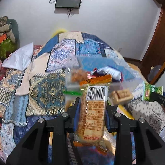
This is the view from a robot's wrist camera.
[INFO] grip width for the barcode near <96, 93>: 2.6 cm.
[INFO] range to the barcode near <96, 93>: 10.1 cm.
